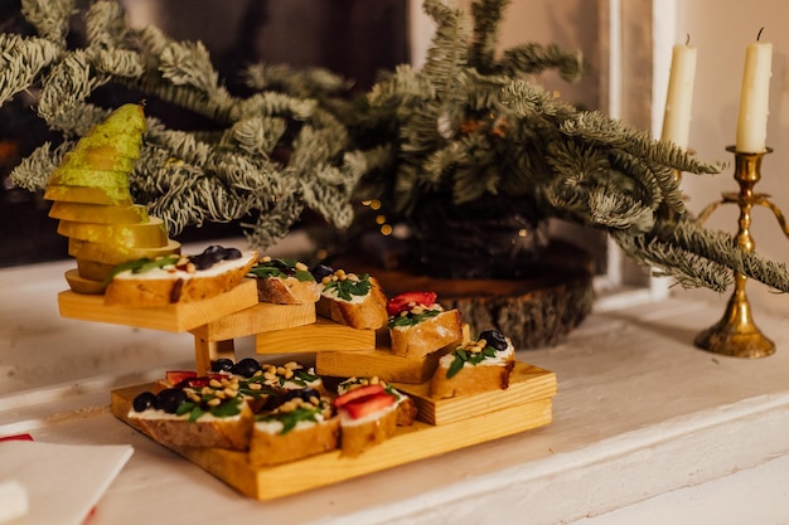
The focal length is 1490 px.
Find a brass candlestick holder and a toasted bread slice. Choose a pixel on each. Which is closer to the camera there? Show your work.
Brass candlestick holder: pixel (740, 307), depth ≈ 120.5 cm
Toasted bread slice: pixel (177, 282), depth ≈ 95.1 cm
Depths: 95.1 < 120.5
Answer: toasted bread slice
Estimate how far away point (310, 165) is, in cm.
119.2
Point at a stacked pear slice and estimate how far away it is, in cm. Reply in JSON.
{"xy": [105, 203], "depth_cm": 98.1}
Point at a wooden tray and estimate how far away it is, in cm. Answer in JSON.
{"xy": [392, 451], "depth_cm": 96.1}
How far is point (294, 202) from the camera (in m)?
1.18
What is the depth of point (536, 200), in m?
1.24
